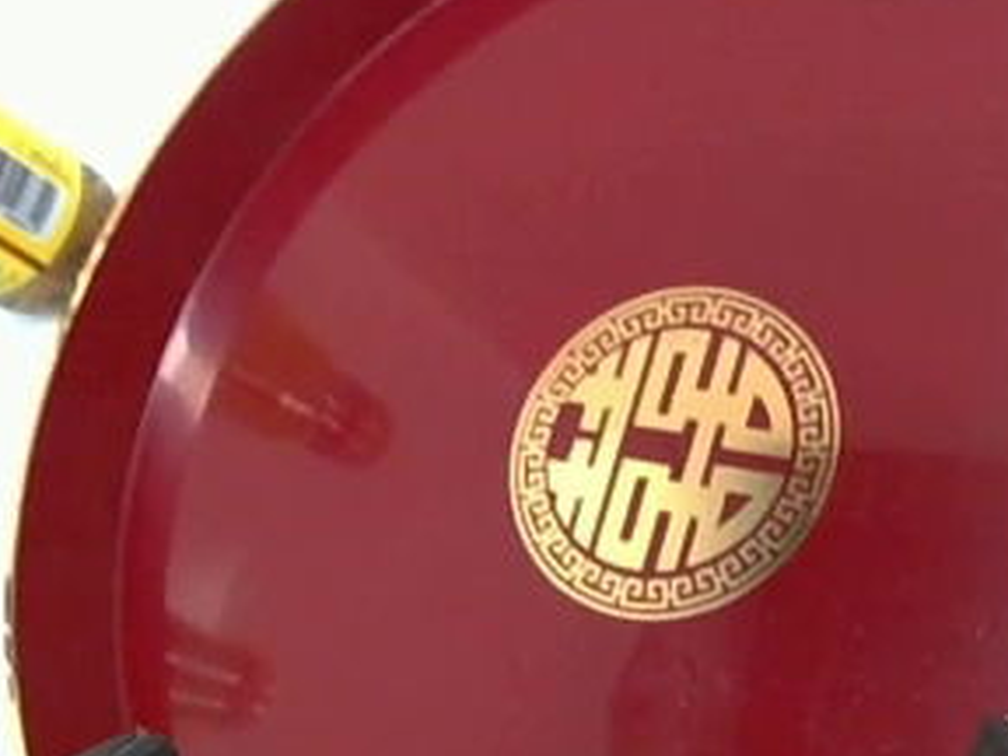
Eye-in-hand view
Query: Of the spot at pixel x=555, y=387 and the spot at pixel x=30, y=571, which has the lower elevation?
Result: The spot at pixel x=555, y=387.
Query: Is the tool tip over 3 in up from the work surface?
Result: Yes.
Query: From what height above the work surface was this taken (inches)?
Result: About 9.6 in.
